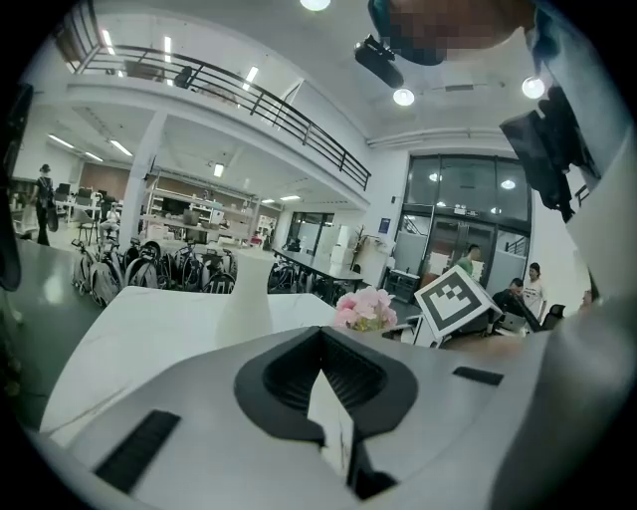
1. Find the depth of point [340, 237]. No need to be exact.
Around 4.8 m
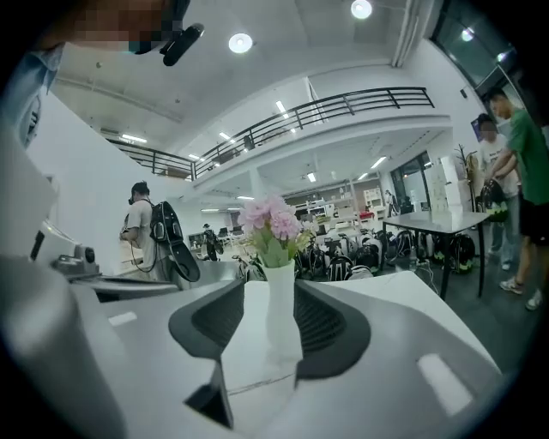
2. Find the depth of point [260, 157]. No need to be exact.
Around 3.0 m
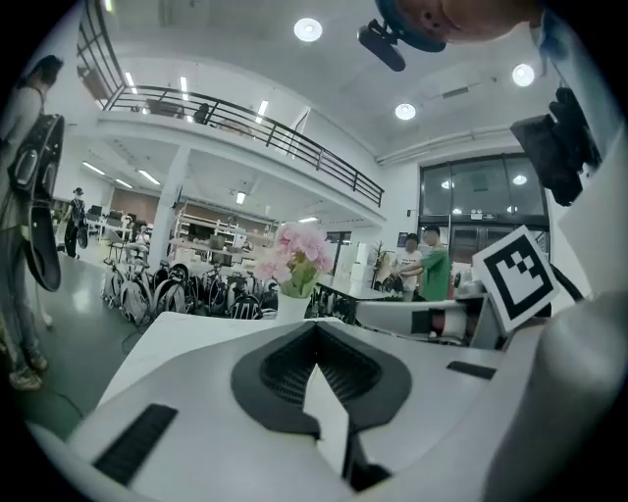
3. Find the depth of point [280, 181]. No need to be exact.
Around 3.0 m
